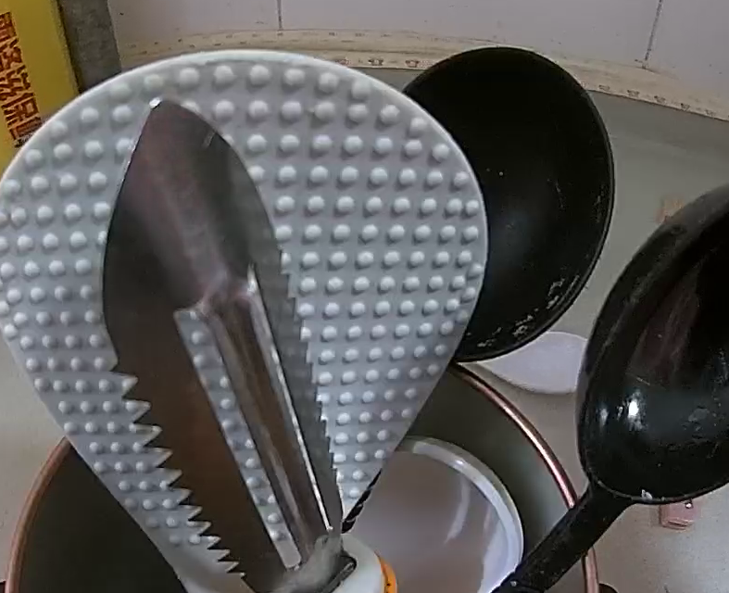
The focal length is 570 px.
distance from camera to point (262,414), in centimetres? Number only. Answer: 6.0
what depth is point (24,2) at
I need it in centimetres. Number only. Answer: 22.1
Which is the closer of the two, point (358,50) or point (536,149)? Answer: point (536,149)
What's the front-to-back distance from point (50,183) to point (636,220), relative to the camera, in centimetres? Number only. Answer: 32.1
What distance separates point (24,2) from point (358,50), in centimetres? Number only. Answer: 24.9
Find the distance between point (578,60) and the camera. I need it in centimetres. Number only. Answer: 42.0
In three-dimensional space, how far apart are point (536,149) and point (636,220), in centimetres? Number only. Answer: 33.2
